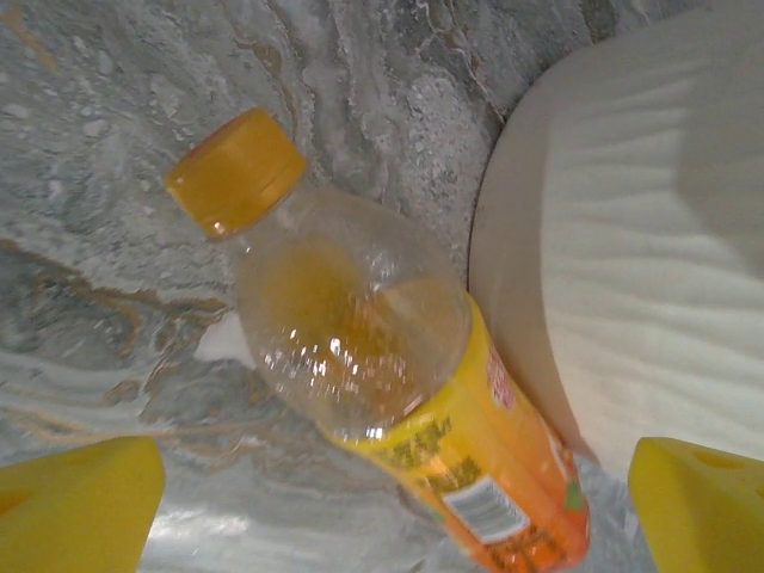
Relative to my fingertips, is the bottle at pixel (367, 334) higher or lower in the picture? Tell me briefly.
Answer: The bottle at pixel (367, 334) is higher in the picture.
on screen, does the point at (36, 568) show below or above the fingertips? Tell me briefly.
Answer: The point at (36, 568) appears below the fingertips in the photo.
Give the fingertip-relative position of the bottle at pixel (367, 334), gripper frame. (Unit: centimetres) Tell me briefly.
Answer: About 0.7 cm left, 0.7 cm up and 3.7 cm forward.
